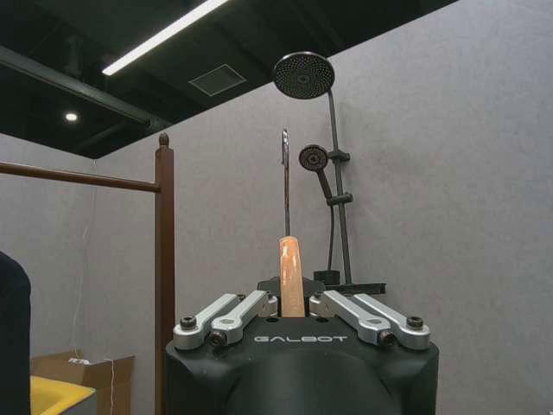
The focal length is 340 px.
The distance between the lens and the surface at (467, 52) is 50 inches.
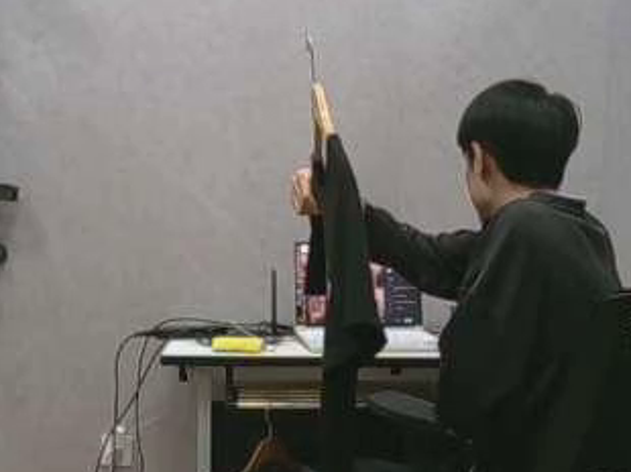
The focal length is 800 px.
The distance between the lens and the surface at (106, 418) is 90 inches.
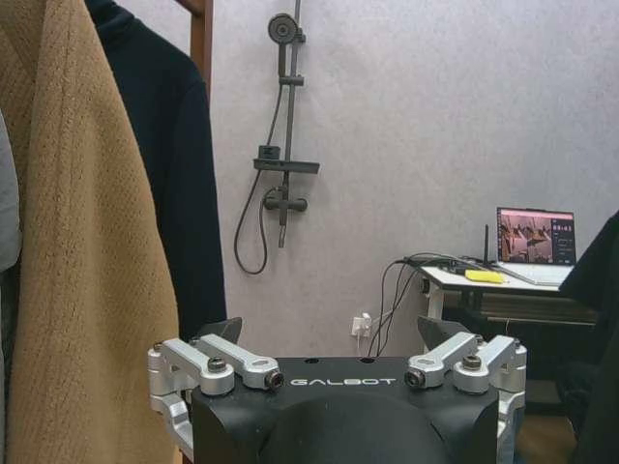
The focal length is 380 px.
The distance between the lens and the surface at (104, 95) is 13 inches.
